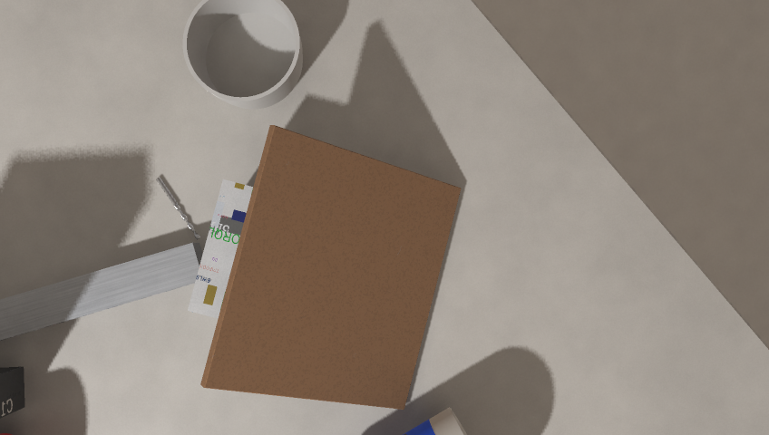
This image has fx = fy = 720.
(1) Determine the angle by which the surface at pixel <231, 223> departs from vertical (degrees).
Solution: 90
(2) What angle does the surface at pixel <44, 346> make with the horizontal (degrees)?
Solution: 0
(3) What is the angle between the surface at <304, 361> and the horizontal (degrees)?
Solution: 33
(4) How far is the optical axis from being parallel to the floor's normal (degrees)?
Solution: 2
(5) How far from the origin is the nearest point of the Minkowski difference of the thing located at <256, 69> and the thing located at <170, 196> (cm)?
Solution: 6.7
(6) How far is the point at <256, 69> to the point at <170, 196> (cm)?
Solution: 10.3
